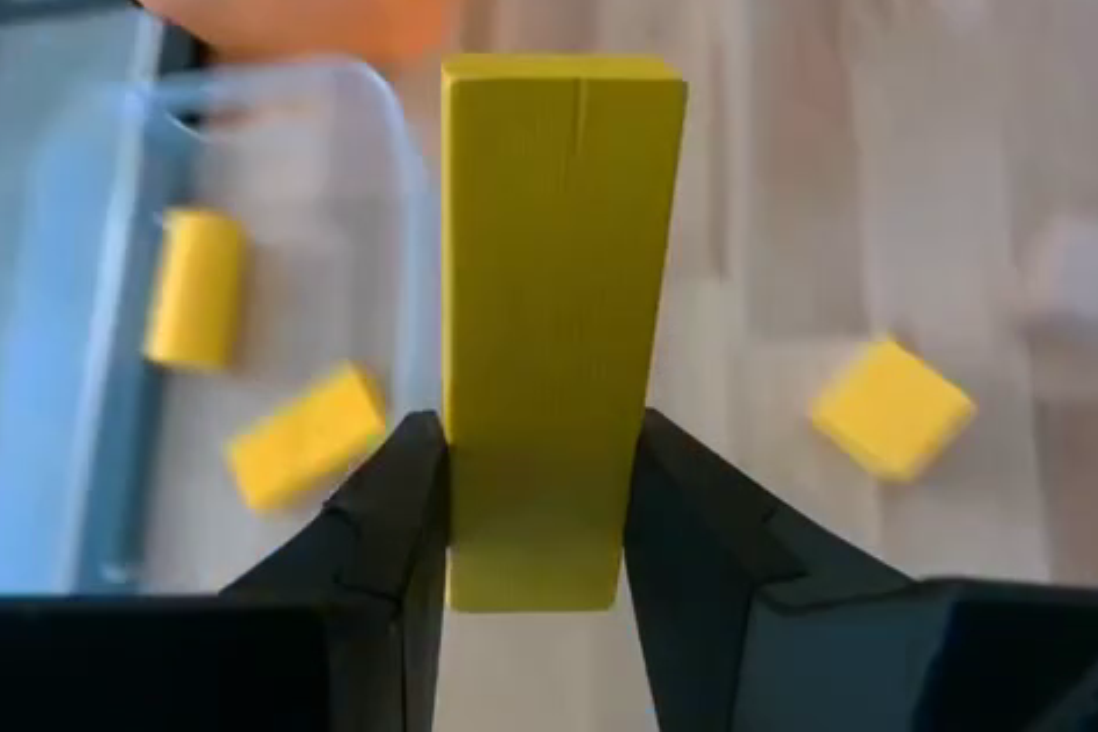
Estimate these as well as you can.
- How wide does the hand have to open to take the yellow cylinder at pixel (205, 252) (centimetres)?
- 3.2 cm
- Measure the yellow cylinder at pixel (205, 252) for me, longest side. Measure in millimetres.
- 63 mm
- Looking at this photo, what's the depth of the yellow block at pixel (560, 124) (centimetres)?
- 7.6 cm
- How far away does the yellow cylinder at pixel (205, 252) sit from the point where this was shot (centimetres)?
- 30.1 cm
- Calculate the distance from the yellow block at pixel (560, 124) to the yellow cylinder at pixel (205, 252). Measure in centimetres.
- 25.2 cm
